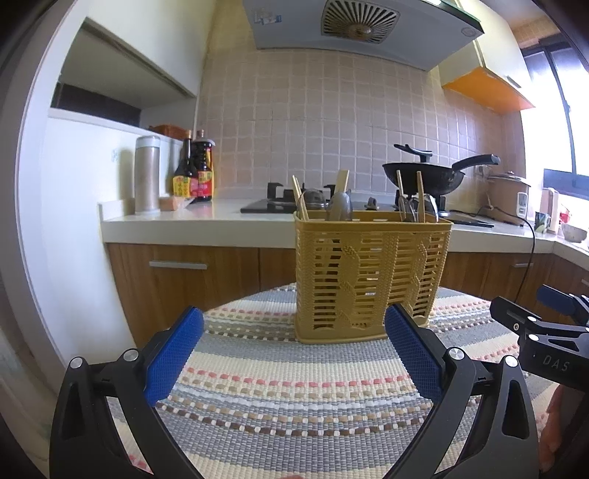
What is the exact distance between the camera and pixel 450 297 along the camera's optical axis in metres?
0.325

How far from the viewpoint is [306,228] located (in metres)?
0.210

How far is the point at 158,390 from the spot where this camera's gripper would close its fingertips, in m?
0.090

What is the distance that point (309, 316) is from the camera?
0.796ft

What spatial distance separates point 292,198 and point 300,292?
0.474m

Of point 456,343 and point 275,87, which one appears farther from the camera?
point 275,87

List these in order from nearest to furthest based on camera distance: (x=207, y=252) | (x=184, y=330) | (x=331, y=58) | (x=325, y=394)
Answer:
1. (x=184, y=330)
2. (x=325, y=394)
3. (x=207, y=252)
4. (x=331, y=58)

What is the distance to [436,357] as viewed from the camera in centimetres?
6.0

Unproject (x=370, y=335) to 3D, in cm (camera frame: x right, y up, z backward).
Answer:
(9.2, -11.2, -25.0)

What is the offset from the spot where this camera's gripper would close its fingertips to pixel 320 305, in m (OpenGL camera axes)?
(0.028, -0.031, -0.107)

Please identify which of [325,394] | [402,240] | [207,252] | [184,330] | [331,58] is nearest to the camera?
[184,330]

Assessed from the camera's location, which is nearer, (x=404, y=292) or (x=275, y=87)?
(x=404, y=292)

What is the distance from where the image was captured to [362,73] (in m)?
0.814

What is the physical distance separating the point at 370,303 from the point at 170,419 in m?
0.236

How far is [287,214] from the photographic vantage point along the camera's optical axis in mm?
467

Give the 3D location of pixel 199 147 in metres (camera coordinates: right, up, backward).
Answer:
(-0.372, 0.378, -0.771)

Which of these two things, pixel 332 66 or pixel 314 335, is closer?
pixel 314 335

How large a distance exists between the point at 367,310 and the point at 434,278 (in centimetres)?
9.7

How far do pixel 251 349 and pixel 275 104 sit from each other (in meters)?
0.974

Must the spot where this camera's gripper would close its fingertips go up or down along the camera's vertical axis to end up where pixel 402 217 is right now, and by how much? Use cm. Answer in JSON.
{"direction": "up", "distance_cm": 7.0}

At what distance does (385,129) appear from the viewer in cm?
88.9

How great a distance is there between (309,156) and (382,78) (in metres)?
0.568

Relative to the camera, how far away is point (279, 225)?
15.50 inches

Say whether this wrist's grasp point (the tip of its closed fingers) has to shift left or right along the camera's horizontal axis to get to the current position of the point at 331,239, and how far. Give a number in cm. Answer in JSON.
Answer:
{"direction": "right", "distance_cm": 3.5}

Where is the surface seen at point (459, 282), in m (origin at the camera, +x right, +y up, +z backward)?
(0.416, -0.096, -0.453)

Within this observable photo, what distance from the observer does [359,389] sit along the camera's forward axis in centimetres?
17.9
